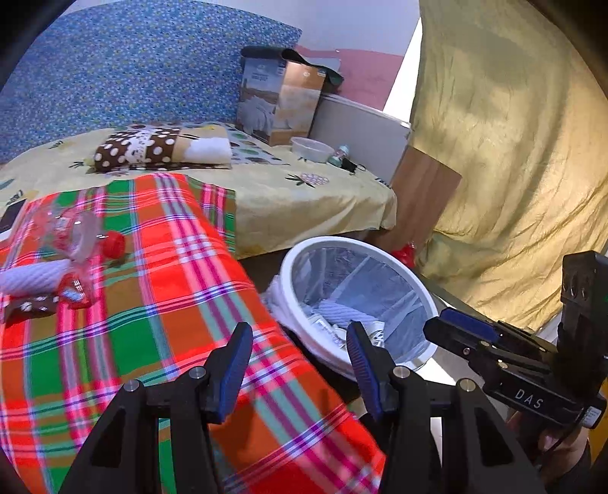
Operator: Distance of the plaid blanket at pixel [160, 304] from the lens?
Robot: 0.191 metres
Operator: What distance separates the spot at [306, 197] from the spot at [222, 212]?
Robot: 0.301 metres
